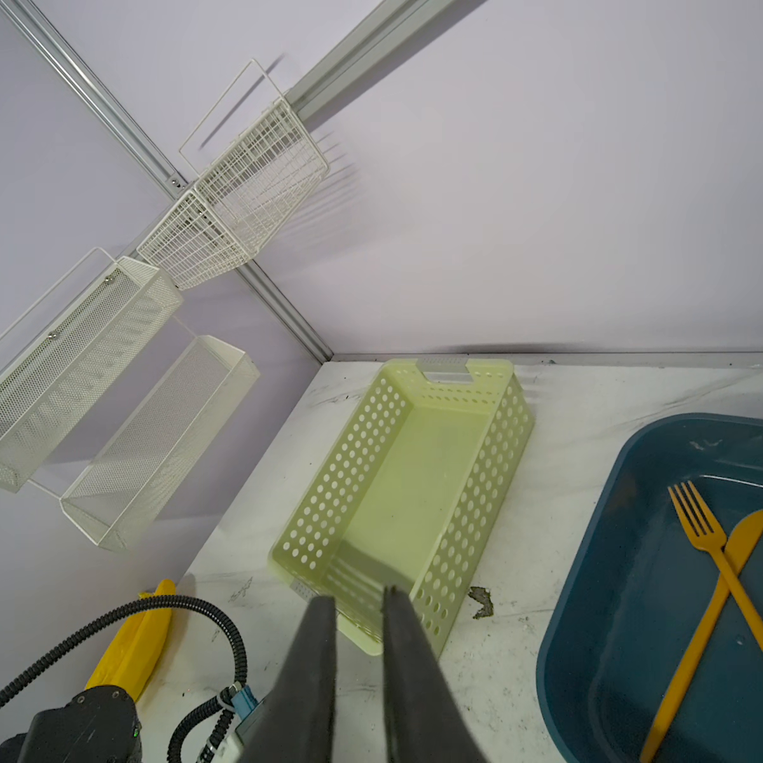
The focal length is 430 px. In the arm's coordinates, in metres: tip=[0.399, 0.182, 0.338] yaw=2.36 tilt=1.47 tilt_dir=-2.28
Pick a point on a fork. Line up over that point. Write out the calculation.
Fork: at (701, 528)
Going straight down, the gripper lands: below the image
Error right in the image ≈ 0.113 m
Error up in the image ≈ 0.154 m
Image right, in the arm's axes = (cos(yaw), sin(yaw)) = (cos(2.36), sin(2.36)) = (-0.710, 0.704)
Image up, in the arm's axes = (-sin(yaw), cos(yaw)) = (-0.704, -0.710)
Move = error right * image right + error up * image up = 0.113 * (-0.710, 0.704) + 0.154 * (-0.704, -0.710) = (-0.189, -0.030) m
Target = tip + move = (0.399, 0.182) + (-0.189, -0.030) = (0.210, 0.152) m
Distance to move = sqrt((-0.189)^2 + (-0.030)^2) = 0.191 m
Lined up already (within 0.02 m)? 0.191 >= 0.02, so no
